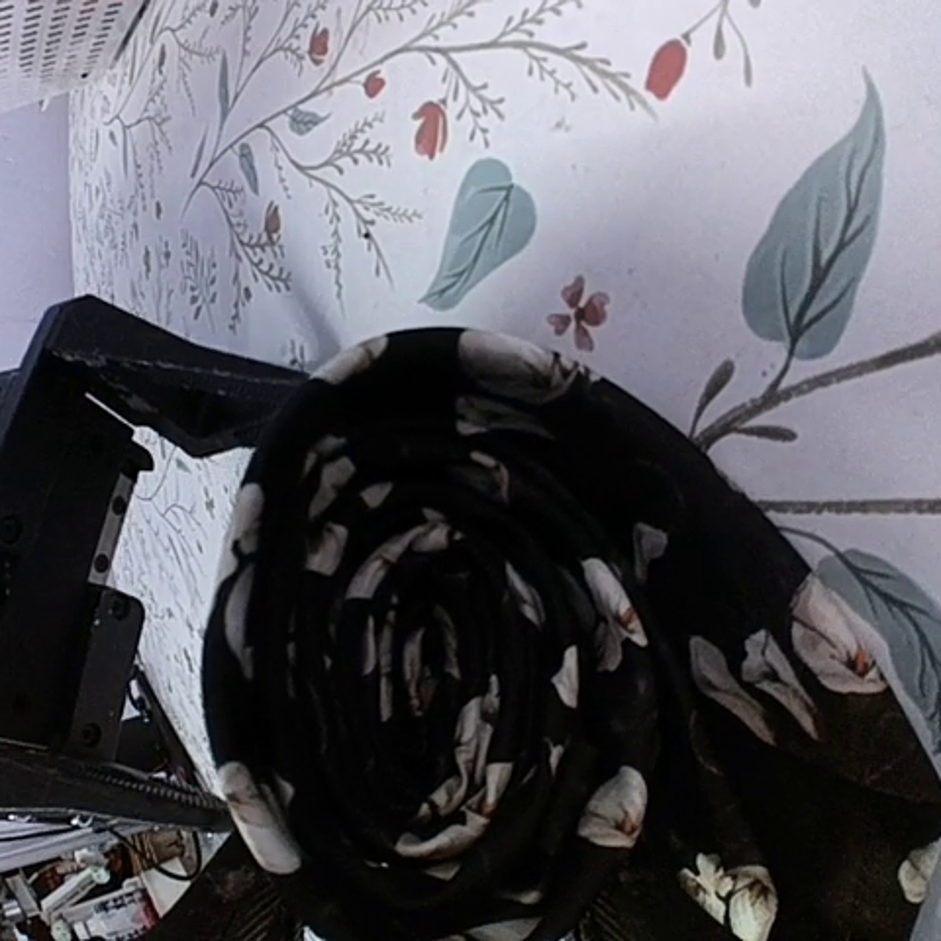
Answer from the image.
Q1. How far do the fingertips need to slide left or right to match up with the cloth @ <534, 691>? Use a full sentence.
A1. I need to move sideways to line up with the cloth @ <534, 691>, and the move is 0.5 inches right.

